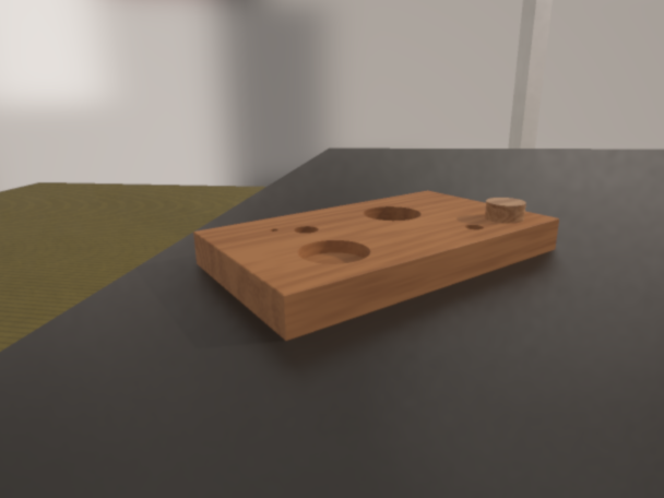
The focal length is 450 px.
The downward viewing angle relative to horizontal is 19°.
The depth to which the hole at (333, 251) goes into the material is 8 mm.
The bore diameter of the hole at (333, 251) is 41 mm.
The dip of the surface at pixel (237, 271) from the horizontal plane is 89°.
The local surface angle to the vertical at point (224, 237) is 90°.
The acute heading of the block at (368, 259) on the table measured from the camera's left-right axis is 35°.
